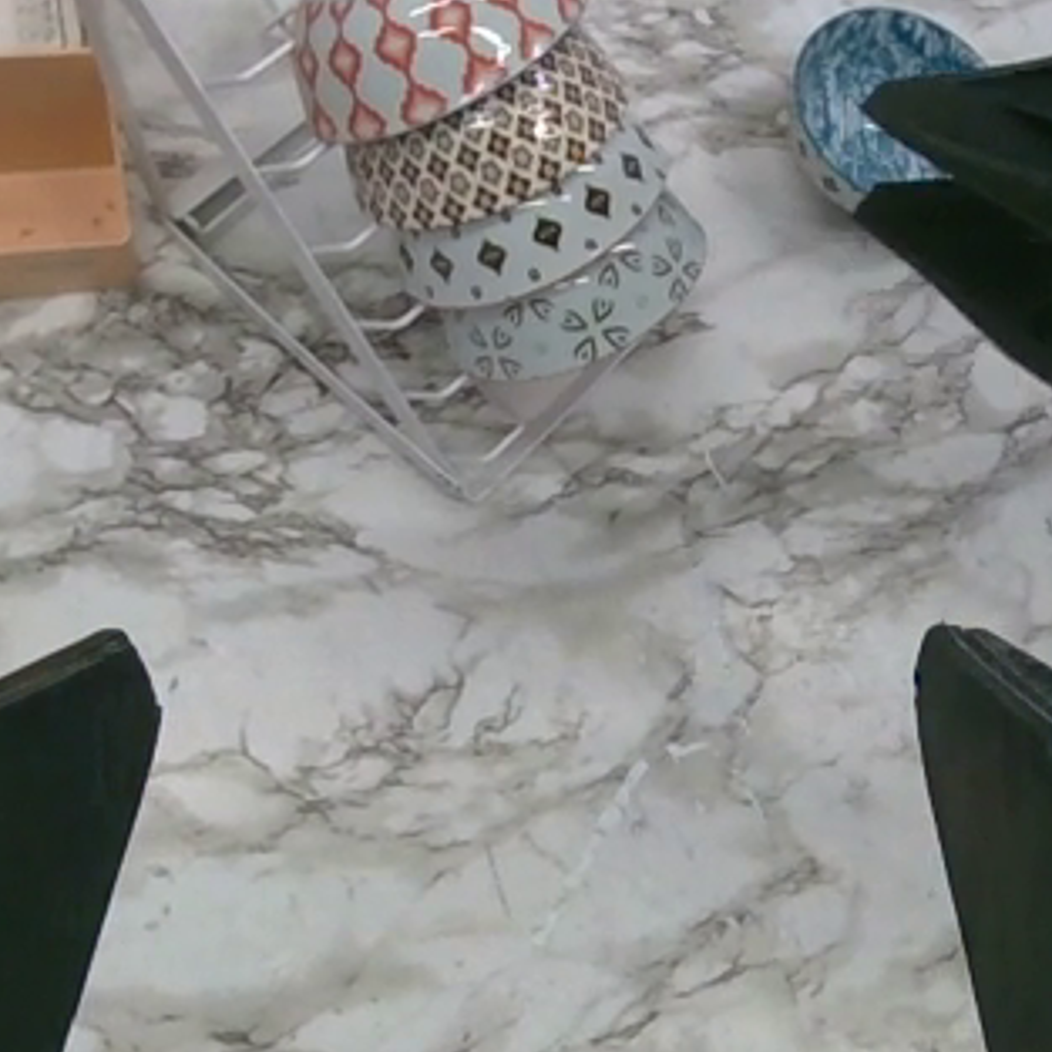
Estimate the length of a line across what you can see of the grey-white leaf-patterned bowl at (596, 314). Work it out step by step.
Actual size ≈ 10.8 cm
Opposite edges: (465, 371), (703, 240)
Apparent size = √((703 − 465)² + (371 − 240)²) = 272 px
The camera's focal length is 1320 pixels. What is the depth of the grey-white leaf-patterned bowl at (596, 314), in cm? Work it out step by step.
Depth = focal length × actual size ÷ apparent size = 1320 × 10.8 ÷ 272 = 52.4 cm
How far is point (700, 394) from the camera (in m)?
0.642
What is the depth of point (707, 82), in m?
0.701
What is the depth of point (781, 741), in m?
0.597
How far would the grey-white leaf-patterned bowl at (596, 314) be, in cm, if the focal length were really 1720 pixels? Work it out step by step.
Depth = focal length × actual size ÷ apparent size = 1720 × 10.8 ÷ 272 = 68.3 cm
